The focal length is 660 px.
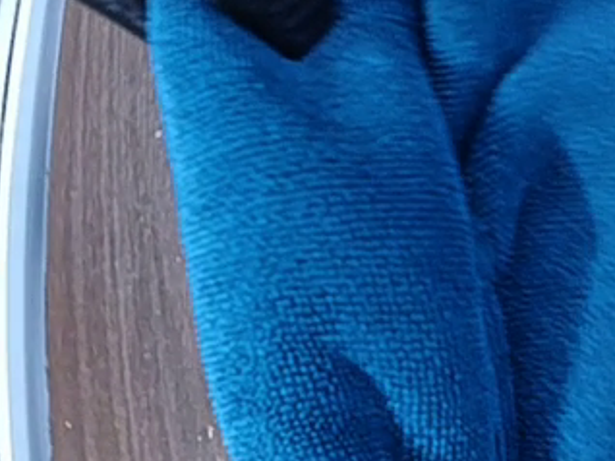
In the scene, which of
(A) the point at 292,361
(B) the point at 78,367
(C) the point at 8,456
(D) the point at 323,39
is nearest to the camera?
(A) the point at 292,361

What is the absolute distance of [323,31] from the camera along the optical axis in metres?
0.103

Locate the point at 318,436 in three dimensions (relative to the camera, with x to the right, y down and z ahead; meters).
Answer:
(0.001, 0.026, 0.079)

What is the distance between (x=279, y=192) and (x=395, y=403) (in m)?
0.032

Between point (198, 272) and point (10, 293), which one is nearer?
point (198, 272)

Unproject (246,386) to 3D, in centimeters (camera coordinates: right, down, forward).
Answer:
(-0.8, 2.0, 8.2)

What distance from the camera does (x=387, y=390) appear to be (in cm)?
8.3

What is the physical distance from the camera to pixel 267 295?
85 millimetres

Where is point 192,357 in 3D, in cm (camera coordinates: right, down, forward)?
(-3.0, 3.3, 17.0)

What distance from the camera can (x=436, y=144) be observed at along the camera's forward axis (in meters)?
0.095

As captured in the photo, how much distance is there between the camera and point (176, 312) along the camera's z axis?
0.175 m

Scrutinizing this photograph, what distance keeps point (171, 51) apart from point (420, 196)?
0.043 m

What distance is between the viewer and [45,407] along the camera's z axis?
22.4 cm

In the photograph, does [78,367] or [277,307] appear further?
[78,367]

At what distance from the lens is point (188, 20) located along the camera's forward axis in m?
0.096

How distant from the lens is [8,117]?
0.274 meters

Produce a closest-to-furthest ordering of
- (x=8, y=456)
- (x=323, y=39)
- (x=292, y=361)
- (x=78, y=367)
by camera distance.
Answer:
(x=292, y=361) → (x=323, y=39) → (x=78, y=367) → (x=8, y=456)

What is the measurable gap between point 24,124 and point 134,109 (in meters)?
0.090

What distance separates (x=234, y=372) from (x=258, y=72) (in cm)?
4.3

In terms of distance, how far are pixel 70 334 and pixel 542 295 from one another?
169 mm

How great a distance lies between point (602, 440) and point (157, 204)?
137 mm

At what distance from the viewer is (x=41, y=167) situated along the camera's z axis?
245mm

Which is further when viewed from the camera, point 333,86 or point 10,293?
point 10,293
